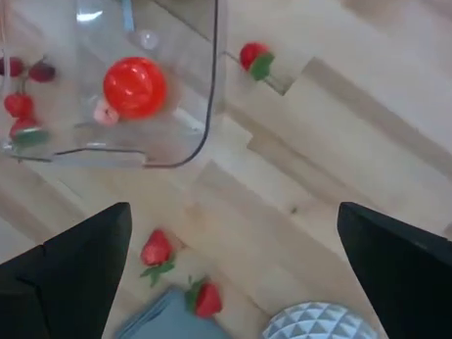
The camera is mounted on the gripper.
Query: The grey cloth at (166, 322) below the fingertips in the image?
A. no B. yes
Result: B. yes
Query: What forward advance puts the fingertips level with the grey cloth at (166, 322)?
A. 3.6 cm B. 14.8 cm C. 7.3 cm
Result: B. 14.8 cm
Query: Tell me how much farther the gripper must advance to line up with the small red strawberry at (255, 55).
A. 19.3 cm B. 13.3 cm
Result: A. 19.3 cm
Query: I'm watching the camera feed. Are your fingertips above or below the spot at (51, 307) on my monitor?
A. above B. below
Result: A. above
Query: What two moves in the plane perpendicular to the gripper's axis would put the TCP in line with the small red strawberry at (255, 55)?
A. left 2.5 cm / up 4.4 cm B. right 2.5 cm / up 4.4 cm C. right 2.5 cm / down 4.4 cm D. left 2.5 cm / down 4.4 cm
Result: B. right 2.5 cm / up 4.4 cm
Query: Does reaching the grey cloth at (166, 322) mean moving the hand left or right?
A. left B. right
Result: A. left
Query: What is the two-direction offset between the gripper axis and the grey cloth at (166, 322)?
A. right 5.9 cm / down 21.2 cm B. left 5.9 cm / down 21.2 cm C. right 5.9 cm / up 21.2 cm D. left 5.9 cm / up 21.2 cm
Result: B. left 5.9 cm / down 21.2 cm
